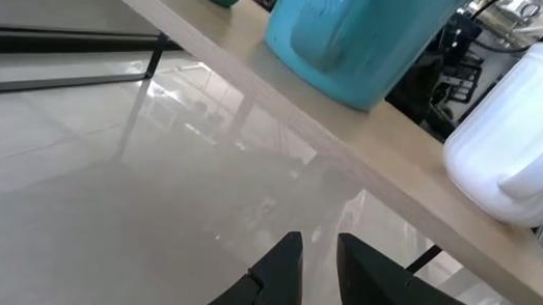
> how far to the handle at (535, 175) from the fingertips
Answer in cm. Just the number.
15.1
